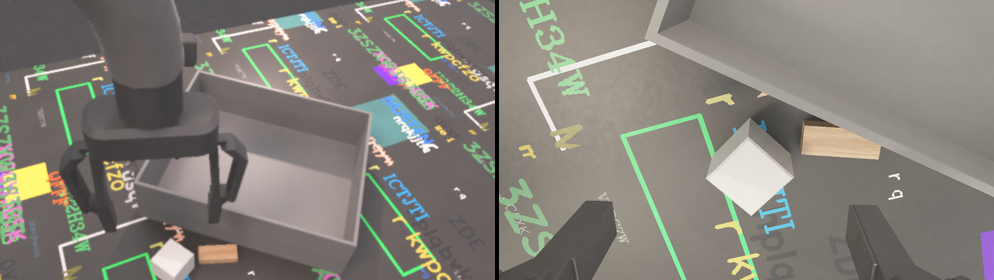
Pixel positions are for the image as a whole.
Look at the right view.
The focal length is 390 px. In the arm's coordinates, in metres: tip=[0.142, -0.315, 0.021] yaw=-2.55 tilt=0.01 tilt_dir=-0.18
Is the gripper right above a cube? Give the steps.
Cube: at (750, 167)
Going straight down, the gripper lands at: (738, 160)
Error right in the image ≈ 0.006 m
Error up in the image ≈ -0.004 m
Image right, in the arm's axes = (cos(yaw), sin(yaw)) = (cos(-2.55), sin(-2.55)) = (-0.830, -0.558)
Image up, in the arm's axes = (-sin(yaw), cos(yaw)) = (0.558, -0.830)
Move = error right · image right + error up · image up = 0.006 · (-0.830, -0.558) + (-0.004) · (0.558, -0.830) = (-0.007, 0.000) m
New position = tip + move = (0.142, -0.315) + (-0.007, 0.000) = (0.135, -0.315) m
Length of the move = √((-0.007)² + 0.000²) = 0.007 m
Lined up (within 0.02 m)? 0.007 < 0.02, so yes
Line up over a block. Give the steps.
Block: at (835, 141)
Going straight down, the gripper lands at: (738, 160)
Error right in the image ≈ 0.054 m
Error up in the image ≈ 0.002 m
Image right, in the arm's axes = (cos(yaw), sin(yaw)) = (cos(-2.55), sin(-2.55)) = (-0.830, -0.558)
Image up, in the arm's axes = (-sin(yaw), cos(yaw)) = (0.558, -0.830)
Move = error right · image right + error up · image up = 0.054 · (-0.830, -0.558) + 0.002 · (0.558, -0.830) = (-0.044, -0.032) m
New position = tip + move = (0.142, -0.315) + (-0.044, -0.032) = (0.098, -0.347) m
Length of the move = √((-0.044)² + (-0.032)²) = 0.054 m
Lined up before moving (within 0.02 m)? 0.054 ≥ 0.02, so no
